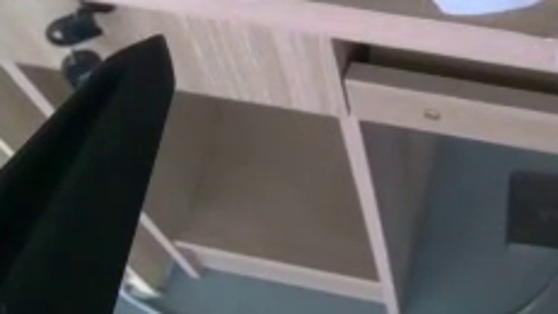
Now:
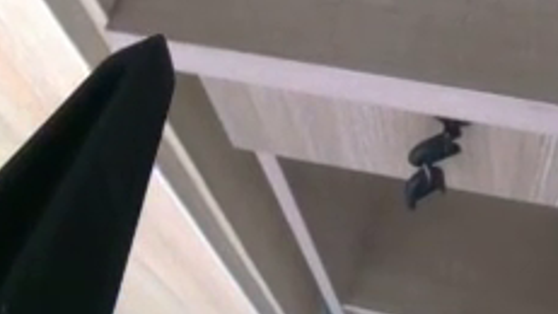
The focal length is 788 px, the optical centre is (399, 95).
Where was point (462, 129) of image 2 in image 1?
[107, 12]
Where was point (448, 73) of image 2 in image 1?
out of view
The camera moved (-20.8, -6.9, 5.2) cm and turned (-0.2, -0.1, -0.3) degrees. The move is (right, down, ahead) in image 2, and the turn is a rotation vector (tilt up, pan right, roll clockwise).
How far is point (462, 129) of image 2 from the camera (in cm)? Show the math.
Match in image 1: (107, 12)
Lens distortion: small
Corrected for the turn = (107, 12) rotated by (0.2, 0.1, 0.3) degrees = (109, 8)
Disparity in x = 109 - 462 = -353 px
Pixels from centre = 109 - 399 = -290 px
Depth = (focal length × move right - pixels from centre × move ahead) / disparity = (788 × (-20.8) - (-290) × 5.2) / (-353) = (-16390.4 - (-1508)) / (-353) = -14882.4 / (-353) = 42.2 cm
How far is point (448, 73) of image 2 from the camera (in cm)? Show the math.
Match in image 1: out of view, so can't triangulate
Estimated depth ≈ 36.7 cm
